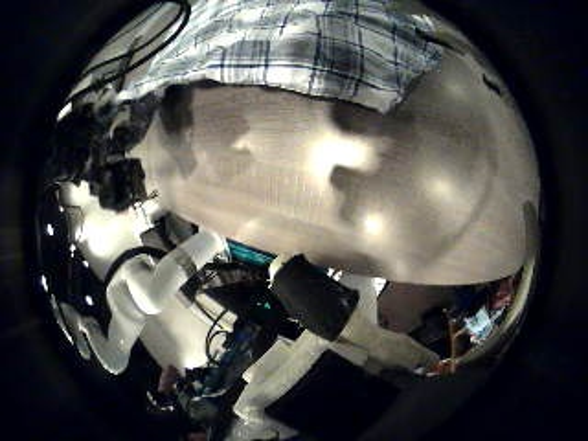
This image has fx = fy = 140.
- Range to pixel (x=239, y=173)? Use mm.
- It's roughly 179 millimeters from the lens.
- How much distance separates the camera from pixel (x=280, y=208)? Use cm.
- Maybe 18.1 centimeters.
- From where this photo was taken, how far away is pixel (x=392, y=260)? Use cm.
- 15.1 centimeters.
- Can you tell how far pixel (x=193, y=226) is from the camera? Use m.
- 1.774 meters from the camera.
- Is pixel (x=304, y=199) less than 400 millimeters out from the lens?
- Yes.
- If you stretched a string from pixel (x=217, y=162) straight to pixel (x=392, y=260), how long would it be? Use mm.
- Roughly 279 millimeters.
